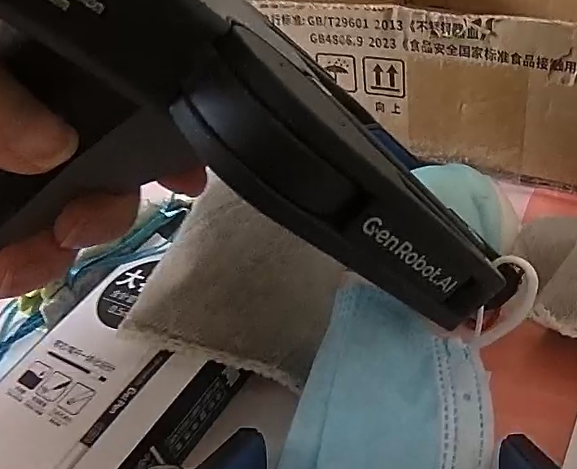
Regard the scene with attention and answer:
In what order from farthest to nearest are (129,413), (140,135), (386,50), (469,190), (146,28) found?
(386,50), (469,190), (129,413), (140,135), (146,28)

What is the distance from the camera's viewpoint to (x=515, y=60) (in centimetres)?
23.8

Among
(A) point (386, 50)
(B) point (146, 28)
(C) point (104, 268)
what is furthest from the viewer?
(A) point (386, 50)

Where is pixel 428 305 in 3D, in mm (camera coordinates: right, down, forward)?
(31, 16, 131)

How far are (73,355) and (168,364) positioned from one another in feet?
0.12

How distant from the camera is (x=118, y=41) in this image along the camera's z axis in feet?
0.34

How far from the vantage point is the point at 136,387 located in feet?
0.57

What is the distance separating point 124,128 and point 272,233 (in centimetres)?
8.2

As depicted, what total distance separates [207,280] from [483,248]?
0.290 ft

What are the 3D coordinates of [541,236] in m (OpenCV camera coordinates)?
(0.097, -0.001, 0.219)

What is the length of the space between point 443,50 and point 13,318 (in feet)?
0.71

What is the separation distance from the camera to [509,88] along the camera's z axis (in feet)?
0.81

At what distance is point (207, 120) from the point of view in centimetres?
10.8

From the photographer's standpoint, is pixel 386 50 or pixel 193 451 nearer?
pixel 193 451

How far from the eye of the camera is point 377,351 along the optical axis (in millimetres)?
131

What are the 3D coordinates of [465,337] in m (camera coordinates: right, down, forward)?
(0.043, 0.025, 0.141)

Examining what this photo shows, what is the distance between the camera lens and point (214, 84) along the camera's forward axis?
0.11 m

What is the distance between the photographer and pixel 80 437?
16.0 centimetres

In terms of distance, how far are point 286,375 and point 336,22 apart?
6.69 inches

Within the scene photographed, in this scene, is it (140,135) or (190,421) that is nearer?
(140,135)

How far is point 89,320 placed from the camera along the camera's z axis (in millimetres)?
201

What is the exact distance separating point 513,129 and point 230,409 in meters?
0.17

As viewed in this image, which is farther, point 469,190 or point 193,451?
point 469,190
